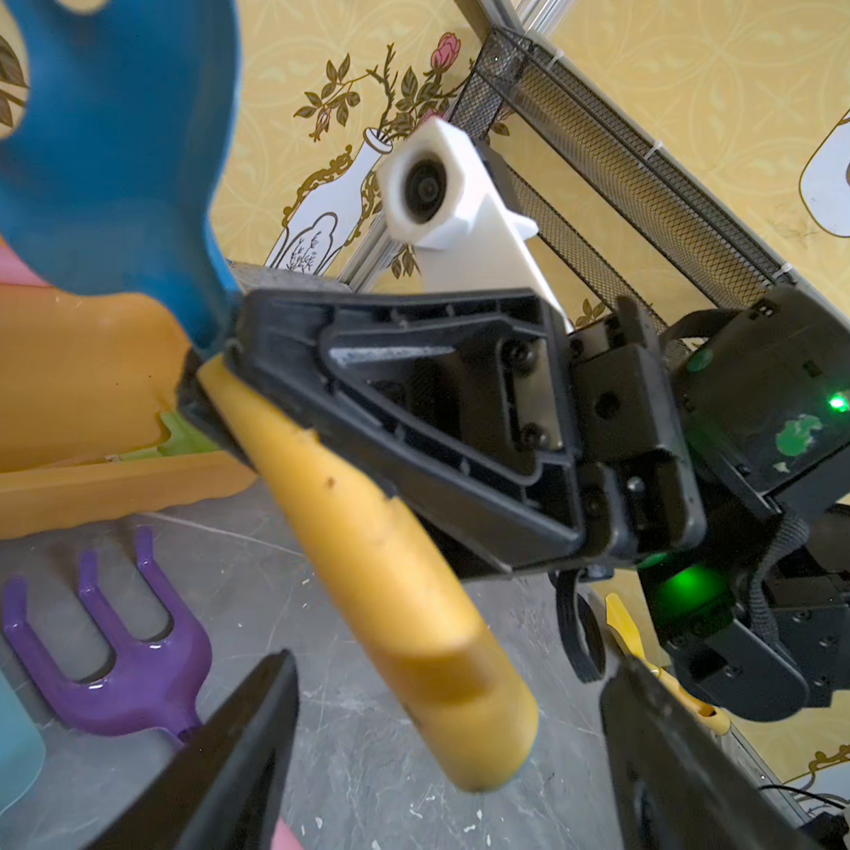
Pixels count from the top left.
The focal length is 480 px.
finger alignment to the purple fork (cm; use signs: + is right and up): (-14.6, -13.2)
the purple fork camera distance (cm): 23.2
